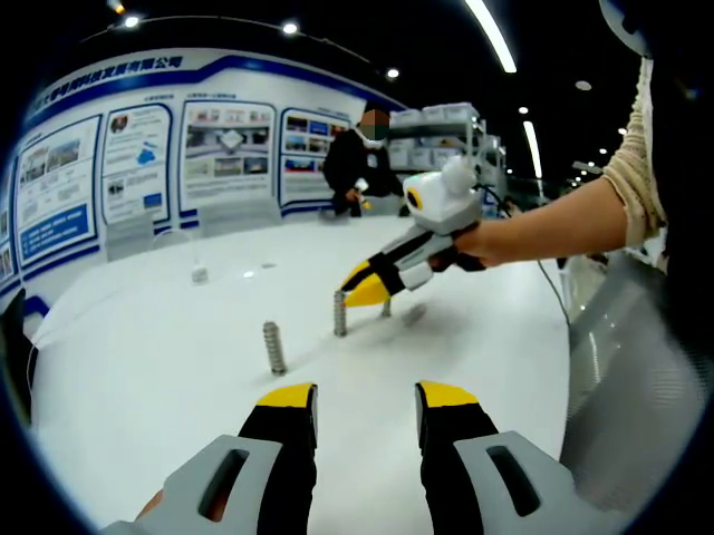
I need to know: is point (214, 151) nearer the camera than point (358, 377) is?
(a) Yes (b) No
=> b
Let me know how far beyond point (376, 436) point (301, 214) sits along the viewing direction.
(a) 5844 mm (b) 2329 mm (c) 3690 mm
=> b
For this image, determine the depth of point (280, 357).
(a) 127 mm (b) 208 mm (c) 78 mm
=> b
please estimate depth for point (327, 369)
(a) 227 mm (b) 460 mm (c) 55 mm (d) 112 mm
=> a
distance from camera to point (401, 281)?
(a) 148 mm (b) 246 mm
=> b
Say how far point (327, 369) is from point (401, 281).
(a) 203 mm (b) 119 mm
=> b
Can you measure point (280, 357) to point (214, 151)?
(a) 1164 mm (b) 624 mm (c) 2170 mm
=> c
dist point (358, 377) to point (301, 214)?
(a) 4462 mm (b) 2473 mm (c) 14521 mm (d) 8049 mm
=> b
